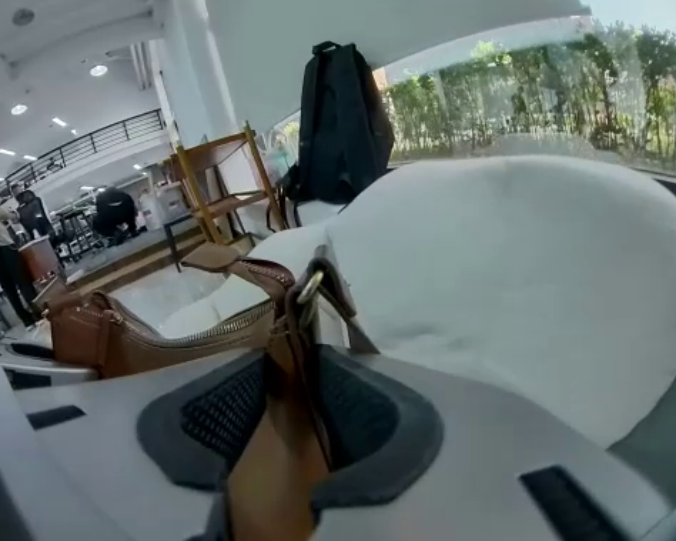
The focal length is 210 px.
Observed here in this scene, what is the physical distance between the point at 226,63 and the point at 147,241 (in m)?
1.871

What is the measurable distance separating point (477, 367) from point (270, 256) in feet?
1.074

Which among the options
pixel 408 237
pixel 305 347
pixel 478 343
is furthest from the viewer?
pixel 408 237

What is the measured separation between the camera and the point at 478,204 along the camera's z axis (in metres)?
0.208

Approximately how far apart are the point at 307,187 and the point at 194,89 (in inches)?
55.15

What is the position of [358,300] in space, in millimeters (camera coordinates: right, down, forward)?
(28, 41, 298)

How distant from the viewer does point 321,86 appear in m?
0.520

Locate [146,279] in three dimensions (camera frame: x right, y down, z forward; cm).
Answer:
(-163.0, 13.1, 142.2)

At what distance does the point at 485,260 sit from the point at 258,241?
121.9cm

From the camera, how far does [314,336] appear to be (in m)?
0.106

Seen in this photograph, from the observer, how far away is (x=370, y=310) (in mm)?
286

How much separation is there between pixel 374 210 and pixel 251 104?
1202 millimetres

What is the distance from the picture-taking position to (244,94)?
0.940m

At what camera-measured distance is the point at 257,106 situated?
3.018ft

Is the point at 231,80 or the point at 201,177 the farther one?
the point at 201,177

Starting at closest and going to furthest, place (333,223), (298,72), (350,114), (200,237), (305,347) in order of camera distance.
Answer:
(305,347)
(333,223)
(350,114)
(298,72)
(200,237)

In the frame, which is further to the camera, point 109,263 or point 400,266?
point 109,263

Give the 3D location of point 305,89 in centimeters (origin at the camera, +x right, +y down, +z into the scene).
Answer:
(-8.3, -59.0, 55.3)

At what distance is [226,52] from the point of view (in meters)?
0.824

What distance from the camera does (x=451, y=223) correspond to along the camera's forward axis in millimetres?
226

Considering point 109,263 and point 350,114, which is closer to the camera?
point 350,114

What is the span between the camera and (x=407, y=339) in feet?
0.836

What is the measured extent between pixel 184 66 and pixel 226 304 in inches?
77.66
